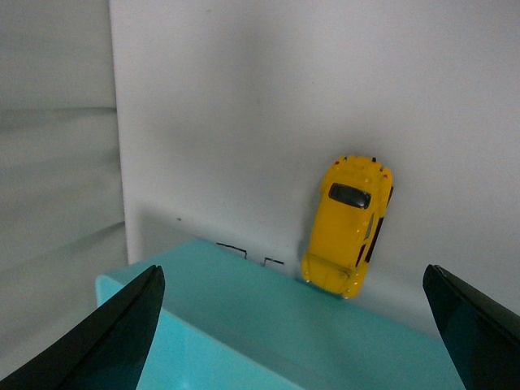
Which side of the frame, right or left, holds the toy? right
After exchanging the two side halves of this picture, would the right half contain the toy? no
